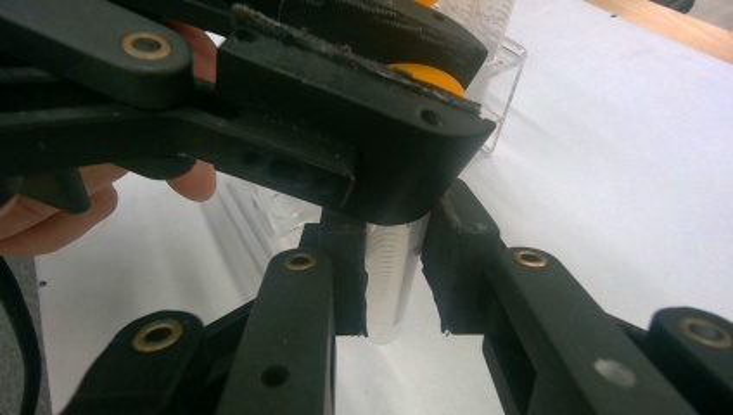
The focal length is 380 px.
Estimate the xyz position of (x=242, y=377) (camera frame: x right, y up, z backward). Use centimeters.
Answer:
(-1.6, -2.2, -4.8)

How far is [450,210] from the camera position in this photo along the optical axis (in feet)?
0.272

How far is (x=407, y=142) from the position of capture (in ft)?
0.239

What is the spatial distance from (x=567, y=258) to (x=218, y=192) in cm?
20.4

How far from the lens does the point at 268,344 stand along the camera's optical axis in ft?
0.174

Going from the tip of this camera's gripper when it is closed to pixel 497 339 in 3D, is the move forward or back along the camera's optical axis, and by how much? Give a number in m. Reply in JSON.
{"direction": "back", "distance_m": 0.036}

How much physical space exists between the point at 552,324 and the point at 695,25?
48.8 centimetres

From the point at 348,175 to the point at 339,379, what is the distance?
0.410 feet

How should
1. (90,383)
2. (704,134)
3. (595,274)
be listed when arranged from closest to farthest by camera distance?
1. (90,383)
2. (595,274)
3. (704,134)

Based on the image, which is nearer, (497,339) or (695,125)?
(497,339)

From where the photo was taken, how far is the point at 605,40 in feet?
1.071

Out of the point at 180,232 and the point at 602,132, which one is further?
the point at 602,132

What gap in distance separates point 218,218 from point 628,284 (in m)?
0.224

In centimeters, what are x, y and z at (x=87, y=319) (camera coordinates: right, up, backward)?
(-13.8, -5.5, -18.4)

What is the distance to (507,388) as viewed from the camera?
7.0cm

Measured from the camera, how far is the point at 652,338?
0.060 meters

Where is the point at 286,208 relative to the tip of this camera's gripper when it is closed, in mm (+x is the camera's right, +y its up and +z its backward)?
(-54, 6, -99)

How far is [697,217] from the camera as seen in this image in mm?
213

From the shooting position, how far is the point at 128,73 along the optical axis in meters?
0.062

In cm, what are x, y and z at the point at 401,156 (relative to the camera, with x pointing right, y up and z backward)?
(0.7, 1.0, -7.5)

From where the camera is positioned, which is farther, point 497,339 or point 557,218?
point 557,218

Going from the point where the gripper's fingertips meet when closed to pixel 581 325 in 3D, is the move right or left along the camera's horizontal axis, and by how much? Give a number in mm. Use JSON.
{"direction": "right", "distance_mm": 23}

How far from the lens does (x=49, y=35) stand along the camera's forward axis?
6.0 cm

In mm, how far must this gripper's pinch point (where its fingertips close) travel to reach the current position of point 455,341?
89

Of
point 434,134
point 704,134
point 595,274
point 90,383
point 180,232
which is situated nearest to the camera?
point 90,383

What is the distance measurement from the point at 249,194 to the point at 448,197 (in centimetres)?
16.9

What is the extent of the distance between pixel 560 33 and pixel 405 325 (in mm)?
307
